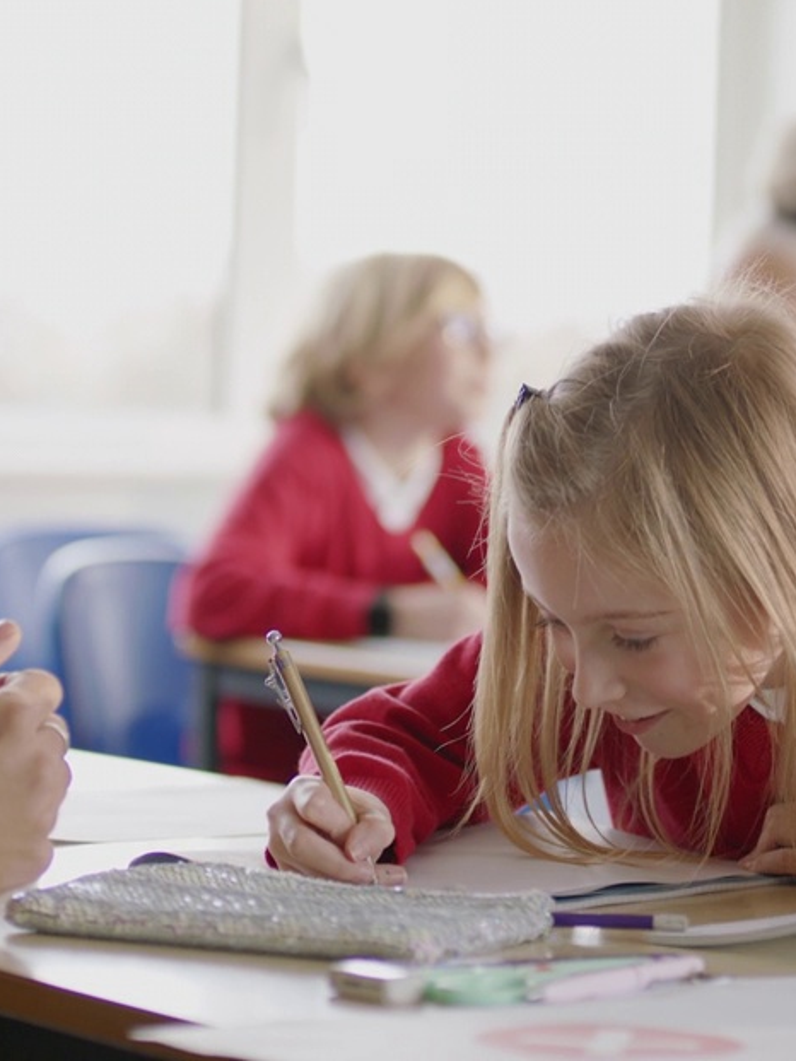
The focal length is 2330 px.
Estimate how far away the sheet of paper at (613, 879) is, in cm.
142.3
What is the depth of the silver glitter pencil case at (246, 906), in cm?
119.5
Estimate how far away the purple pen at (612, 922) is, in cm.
124.5
